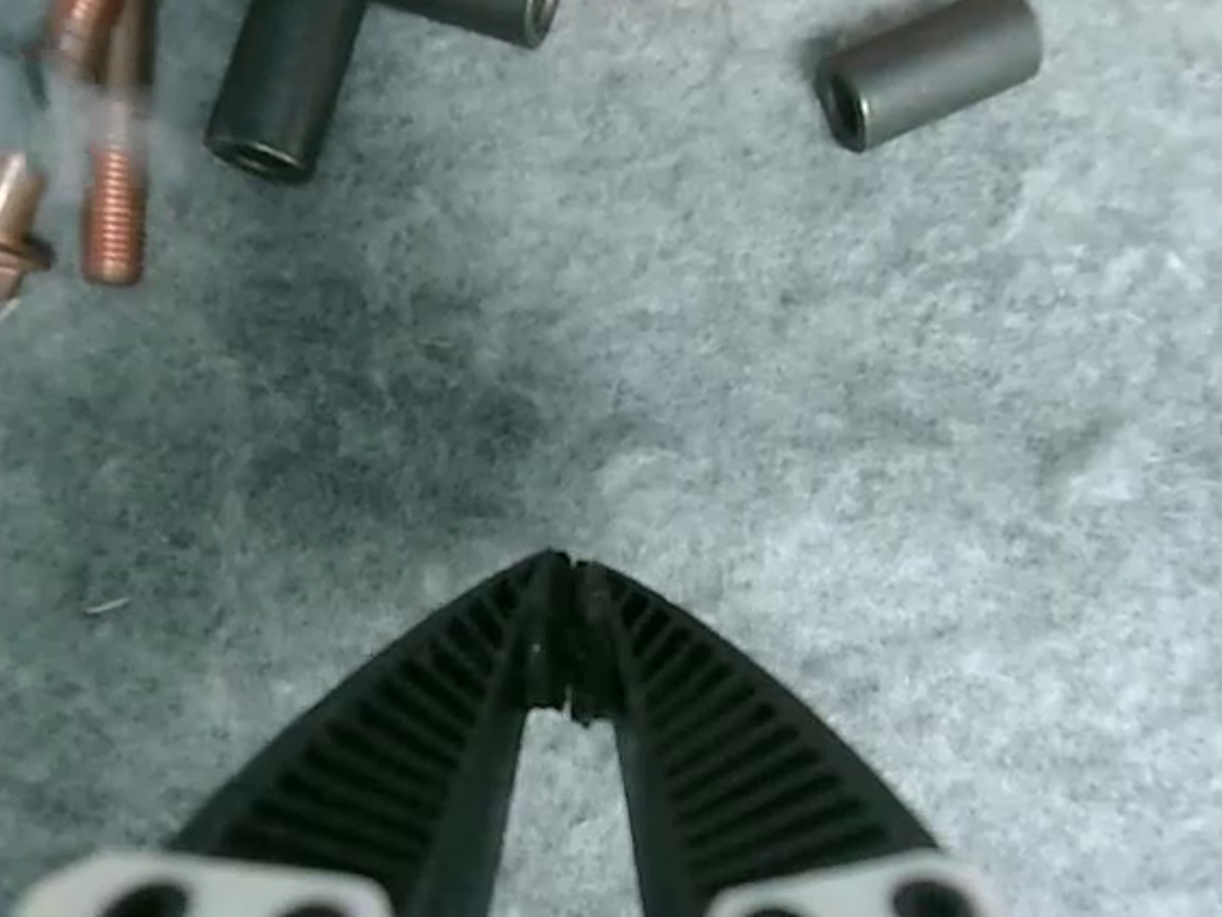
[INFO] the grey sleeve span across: 1.7 cm
